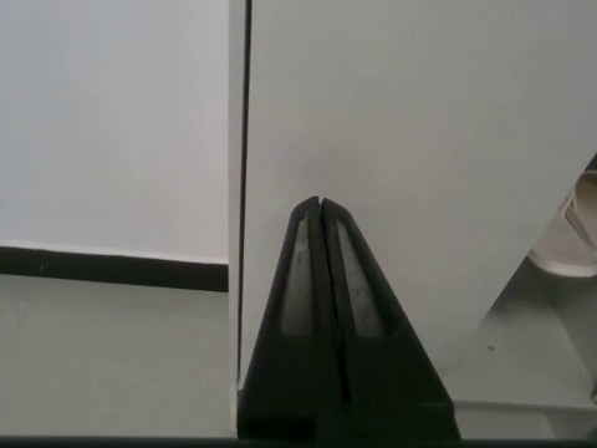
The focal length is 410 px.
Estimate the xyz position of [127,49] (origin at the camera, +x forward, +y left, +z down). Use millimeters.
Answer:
(466, 196, -200)

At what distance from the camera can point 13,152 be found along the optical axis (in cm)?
55.3

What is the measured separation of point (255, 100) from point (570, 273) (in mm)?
317

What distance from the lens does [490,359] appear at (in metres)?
0.534

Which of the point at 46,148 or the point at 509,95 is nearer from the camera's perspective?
the point at 509,95

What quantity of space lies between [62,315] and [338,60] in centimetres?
62.9

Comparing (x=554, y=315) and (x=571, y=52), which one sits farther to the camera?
(x=554, y=315)

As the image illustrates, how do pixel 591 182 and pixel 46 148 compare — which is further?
pixel 46 148

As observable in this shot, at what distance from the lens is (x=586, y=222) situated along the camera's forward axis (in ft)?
1.378

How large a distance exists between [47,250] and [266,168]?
0.566 metres

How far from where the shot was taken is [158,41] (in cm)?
46.1

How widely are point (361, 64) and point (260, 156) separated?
0.078 m

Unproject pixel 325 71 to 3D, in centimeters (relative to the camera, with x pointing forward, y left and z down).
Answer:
(21.9, -1.4, -8.1)

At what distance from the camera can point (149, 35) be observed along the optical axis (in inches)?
18.02

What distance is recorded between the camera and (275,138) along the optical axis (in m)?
0.243

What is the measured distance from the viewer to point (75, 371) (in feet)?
1.905

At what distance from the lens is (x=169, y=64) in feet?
1.561
